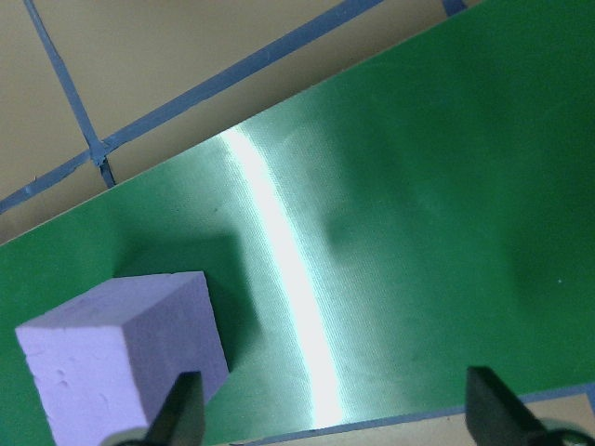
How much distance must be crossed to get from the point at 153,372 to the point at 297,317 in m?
0.07

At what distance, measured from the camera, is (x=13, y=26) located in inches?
11.68

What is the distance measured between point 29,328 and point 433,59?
0.19 meters

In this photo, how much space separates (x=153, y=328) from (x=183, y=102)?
0.15 metres

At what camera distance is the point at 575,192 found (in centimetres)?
15.7

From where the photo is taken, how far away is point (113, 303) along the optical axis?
0.620 feet

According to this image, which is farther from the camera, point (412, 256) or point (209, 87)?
point (209, 87)

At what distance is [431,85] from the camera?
0.16 m

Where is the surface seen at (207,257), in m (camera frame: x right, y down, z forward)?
(-0.046, 0.018, 0.213)

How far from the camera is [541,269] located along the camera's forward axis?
16.6 cm

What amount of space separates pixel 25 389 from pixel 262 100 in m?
0.23

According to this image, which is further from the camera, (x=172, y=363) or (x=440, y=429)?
(x=440, y=429)

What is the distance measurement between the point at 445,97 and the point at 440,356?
107 mm

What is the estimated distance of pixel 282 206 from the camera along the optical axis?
0.639ft

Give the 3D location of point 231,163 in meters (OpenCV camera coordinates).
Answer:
(-0.032, -0.027, 0.198)

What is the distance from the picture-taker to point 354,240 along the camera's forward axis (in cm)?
18.7

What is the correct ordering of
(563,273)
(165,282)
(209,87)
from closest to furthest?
(563,273) → (165,282) → (209,87)

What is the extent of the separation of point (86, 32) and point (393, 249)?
0.803 ft

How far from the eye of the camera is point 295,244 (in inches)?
7.75

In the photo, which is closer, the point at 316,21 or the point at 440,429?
the point at 316,21

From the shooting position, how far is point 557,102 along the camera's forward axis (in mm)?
153

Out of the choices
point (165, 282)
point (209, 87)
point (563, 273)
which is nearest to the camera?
point (563, 273)

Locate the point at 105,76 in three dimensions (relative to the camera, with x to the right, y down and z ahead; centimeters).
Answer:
(-12.9, -9.6, 28.3)
